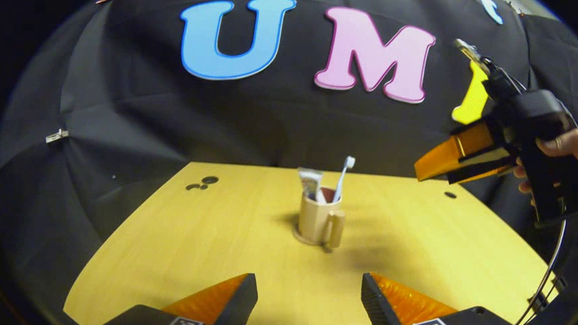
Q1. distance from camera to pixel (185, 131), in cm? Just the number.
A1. 64.1

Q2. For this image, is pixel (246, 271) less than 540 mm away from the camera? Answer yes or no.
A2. Yes.

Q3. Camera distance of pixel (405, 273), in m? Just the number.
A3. 0.296

